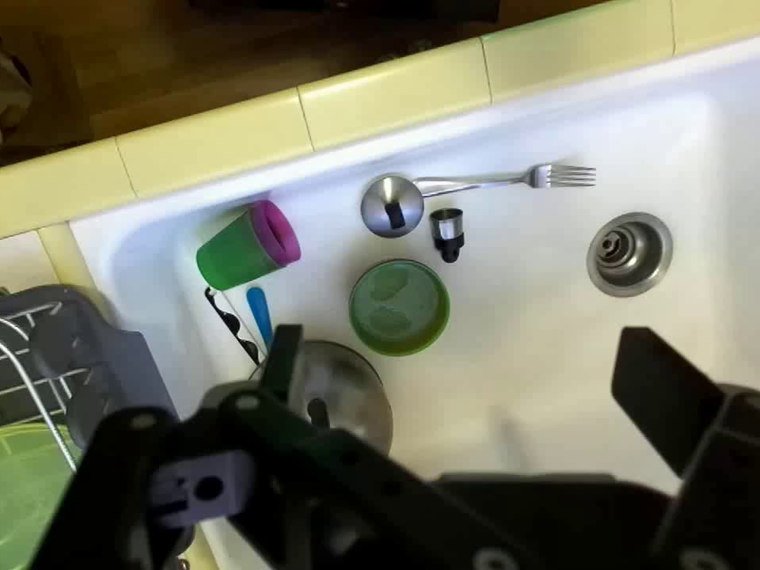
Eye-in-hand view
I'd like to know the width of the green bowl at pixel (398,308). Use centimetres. My estimate is 12.0 centimetres.
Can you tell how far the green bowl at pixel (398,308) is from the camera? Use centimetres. Roughly 69.3 centimetres.
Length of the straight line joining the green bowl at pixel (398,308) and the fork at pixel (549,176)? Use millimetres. Straight line: 230 millimetres.
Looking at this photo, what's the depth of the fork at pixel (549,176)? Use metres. I'd say 0.666 metres.
